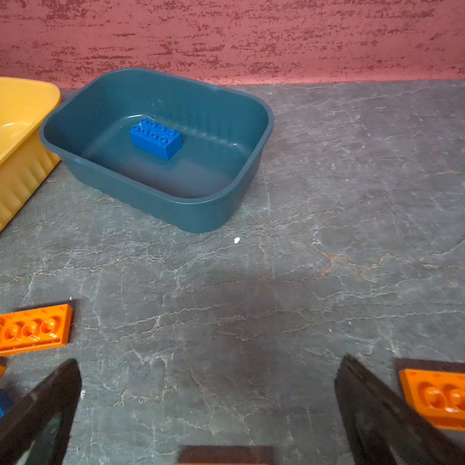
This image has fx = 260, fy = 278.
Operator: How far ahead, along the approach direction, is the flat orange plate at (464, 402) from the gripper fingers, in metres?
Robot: 0.044 m
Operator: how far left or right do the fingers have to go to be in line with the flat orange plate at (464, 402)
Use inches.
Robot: 7.0 in right
